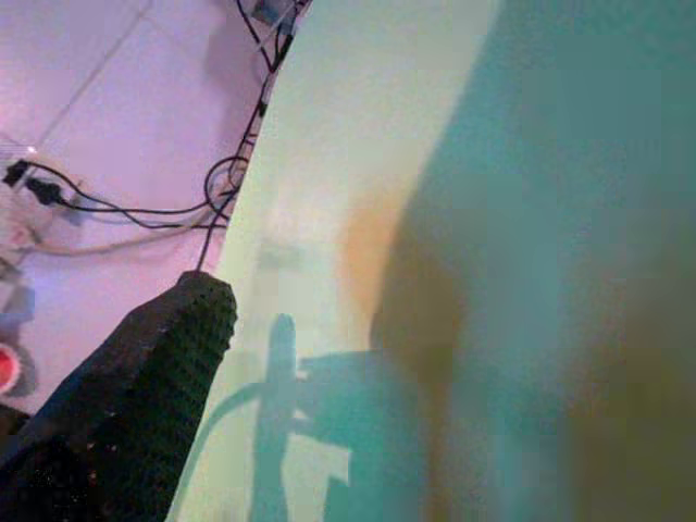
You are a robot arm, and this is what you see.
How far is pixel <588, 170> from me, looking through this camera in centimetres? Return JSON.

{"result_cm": 10.6}

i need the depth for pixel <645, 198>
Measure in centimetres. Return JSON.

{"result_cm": 9.6}

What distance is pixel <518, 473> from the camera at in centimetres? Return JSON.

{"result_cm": 10.2}

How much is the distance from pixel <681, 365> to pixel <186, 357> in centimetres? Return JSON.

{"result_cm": 9.6}

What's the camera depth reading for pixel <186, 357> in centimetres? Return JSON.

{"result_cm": 7.8}

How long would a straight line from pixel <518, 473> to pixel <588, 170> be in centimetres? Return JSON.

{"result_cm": 7.5}

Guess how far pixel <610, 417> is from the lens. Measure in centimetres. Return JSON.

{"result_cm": 9.2}

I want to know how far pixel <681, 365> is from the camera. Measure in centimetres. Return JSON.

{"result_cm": 8.5}

